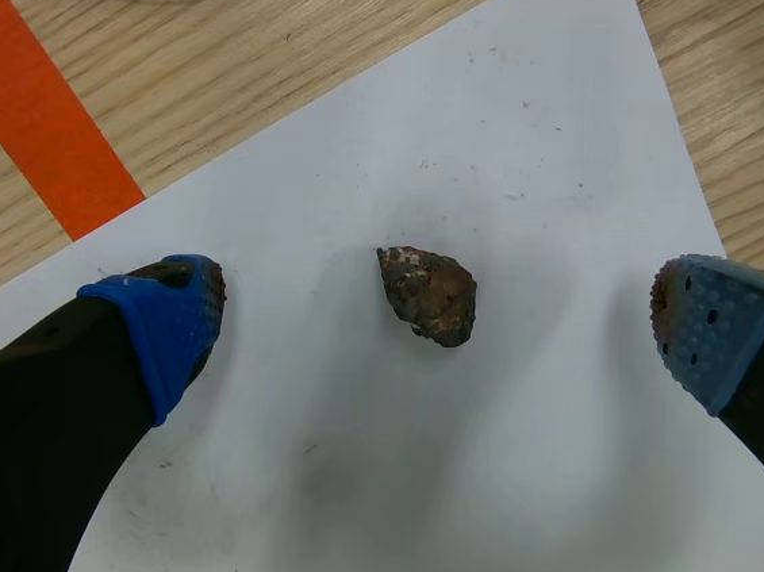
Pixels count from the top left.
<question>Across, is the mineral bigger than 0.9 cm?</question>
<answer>Yes</answer>
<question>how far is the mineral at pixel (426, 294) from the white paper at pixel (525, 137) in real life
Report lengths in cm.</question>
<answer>4.7 cm</answer>
